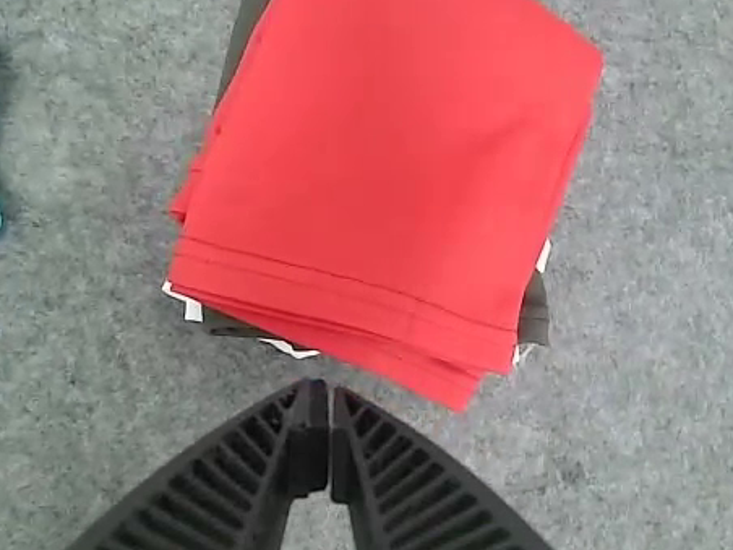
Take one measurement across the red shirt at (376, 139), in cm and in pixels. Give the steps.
True span ~ 15.1 cm
Opposite edges: (225, 91), (562, 200)
Apparent span = sqrt((562 - 225)**2 + (200 - 91)**2) = 354 px
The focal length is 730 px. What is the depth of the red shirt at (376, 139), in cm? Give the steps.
Depth = focal length * true span / apparent span = 730 * 15.1 / 354 = 31.1 cm
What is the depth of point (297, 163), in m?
0.28
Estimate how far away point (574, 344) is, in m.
0.38
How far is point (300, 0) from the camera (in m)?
0.28
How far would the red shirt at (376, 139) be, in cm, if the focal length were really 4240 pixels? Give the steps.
Depth = focal length * true span / apparent span = 4240 * 15.1 / 354 = 180.9 cm
